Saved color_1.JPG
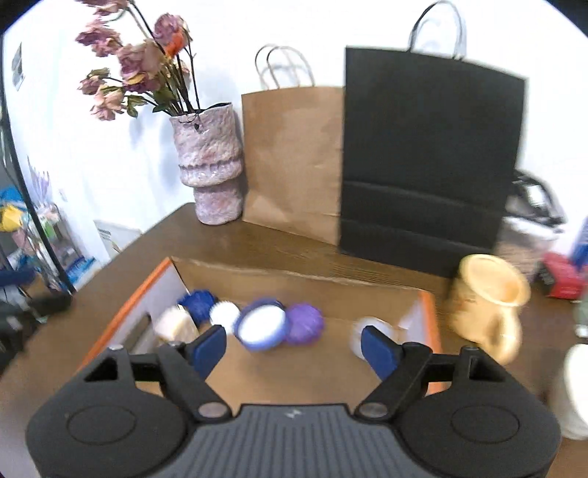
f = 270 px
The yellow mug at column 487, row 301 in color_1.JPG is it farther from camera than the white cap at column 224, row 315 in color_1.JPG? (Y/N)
N
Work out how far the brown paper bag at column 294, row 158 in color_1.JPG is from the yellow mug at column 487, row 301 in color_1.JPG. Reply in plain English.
Looks like 36.0 cm.
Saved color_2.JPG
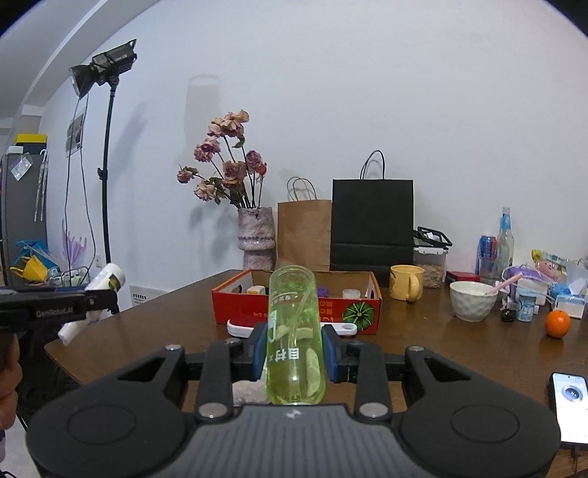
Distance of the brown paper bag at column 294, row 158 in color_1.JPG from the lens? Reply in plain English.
Its depth is about 43.5 cm.
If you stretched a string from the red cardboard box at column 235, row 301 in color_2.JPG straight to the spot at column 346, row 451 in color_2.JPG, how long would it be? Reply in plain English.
It comes to 49.3 cm.
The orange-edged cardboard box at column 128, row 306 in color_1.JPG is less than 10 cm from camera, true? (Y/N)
N
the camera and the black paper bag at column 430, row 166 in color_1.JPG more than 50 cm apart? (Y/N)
N
